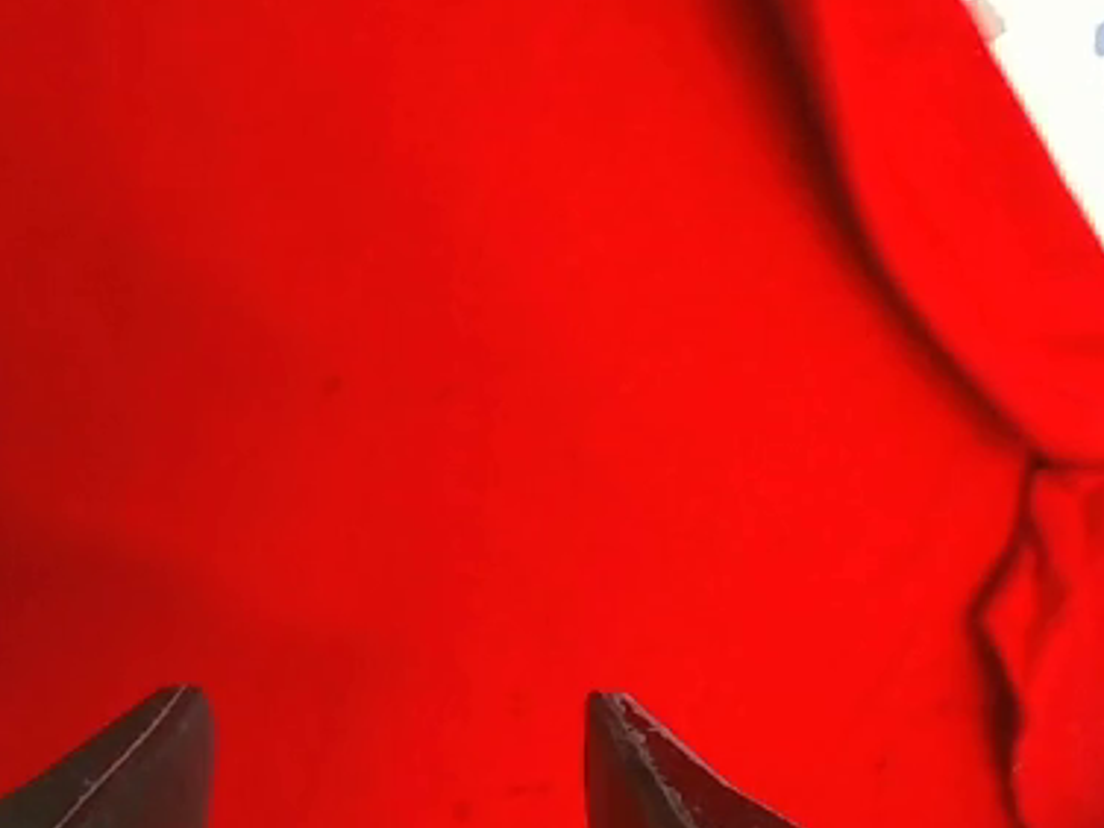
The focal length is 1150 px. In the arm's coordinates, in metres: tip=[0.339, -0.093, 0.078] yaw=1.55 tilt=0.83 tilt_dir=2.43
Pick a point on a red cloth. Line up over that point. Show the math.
Red cloth: at (292, 265)
Where the gripper would land: (182, 586)
Error right in the picture ≈ 0.023 m
Error up in the picture ≈ 0.055 m
Picture right, in the arm's axes = (cos(yaw), sin(yaw)) = (cos(1.55), sin(1.55)) = (0.021, 1.000)
Picture up, in the arm's axes = (-sin(yaw), cos(yaw)) = (-1.000, 0.021)
Move = error right · picture right + error up · picture up = 0.023 · (0.021, 1.000) + 0.055 · (-1.000, 0.021) = (-0.055, 0.024) m
Target = tip + move = (0.339, -0.093) + (-0.055, 0.024) = (0.284, -0.069) m
Distance to move = √((-0.055)² + 0.024²) = 0.060 m
Lined up already (within 0.02 m)? 0.060 ≥ 0.02, so no
